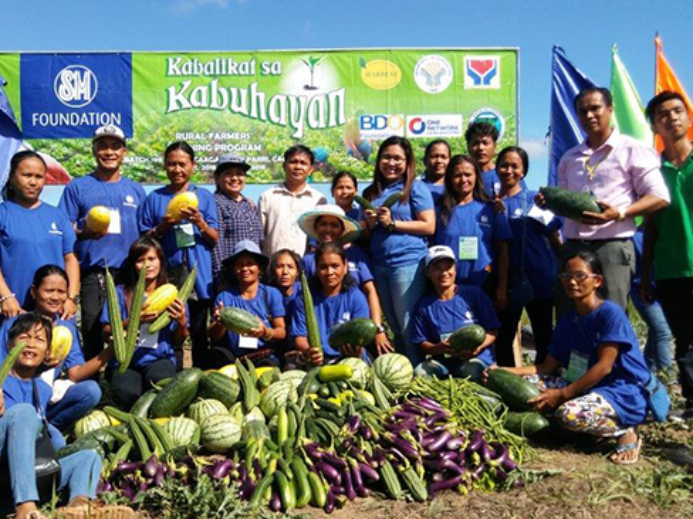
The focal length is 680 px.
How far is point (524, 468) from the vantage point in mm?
4681

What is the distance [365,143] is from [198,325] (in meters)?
6.49

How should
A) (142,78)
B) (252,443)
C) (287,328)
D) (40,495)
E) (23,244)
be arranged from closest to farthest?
(40,495) < (252,443) < (23,244) < (287,328) < (142,78)

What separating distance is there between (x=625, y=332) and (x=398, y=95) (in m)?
7.70

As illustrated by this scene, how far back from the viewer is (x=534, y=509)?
4.03 metres

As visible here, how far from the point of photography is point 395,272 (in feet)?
21.3

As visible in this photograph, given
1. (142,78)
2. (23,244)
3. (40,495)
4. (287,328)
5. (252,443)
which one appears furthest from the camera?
(142,78)

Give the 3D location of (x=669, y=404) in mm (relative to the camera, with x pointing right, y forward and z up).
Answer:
(2851, 6248, -1288)

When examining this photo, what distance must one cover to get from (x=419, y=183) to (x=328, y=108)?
5843 millimetres

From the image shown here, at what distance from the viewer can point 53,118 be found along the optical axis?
11.4 m

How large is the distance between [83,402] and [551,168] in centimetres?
787

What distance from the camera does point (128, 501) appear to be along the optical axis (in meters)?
3.88

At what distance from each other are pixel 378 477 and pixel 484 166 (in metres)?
3.94

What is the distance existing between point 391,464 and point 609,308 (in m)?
2.13

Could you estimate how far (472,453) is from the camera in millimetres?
4476

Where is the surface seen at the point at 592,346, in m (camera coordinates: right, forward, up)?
(1.87, 5.33, -0.66)

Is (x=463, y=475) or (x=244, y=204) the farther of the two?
(x=244, y=204)

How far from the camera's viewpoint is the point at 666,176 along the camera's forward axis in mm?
5763

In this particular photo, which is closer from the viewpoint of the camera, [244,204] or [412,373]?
[412,373]

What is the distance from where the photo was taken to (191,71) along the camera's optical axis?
1176 cm

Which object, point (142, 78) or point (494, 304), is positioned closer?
point (494, 304)

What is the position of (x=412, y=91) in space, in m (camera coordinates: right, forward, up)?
(1.14, 11.99, 2.93)

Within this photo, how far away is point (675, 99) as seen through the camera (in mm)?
5497
